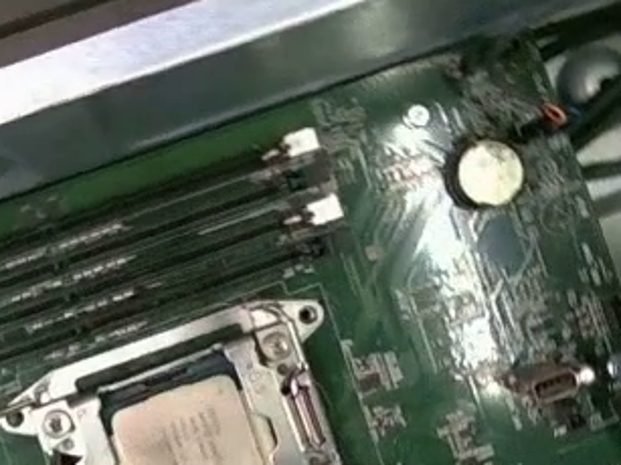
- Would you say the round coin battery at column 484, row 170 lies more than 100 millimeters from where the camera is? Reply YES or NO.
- YES
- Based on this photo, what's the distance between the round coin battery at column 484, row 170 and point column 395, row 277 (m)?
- I get 0.042 meters.
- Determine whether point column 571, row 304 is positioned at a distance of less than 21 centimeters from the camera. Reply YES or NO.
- NO
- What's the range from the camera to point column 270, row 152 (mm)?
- Around 244 millimeters.
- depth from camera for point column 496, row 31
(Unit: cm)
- Its depth is about 25.5 centimeters.
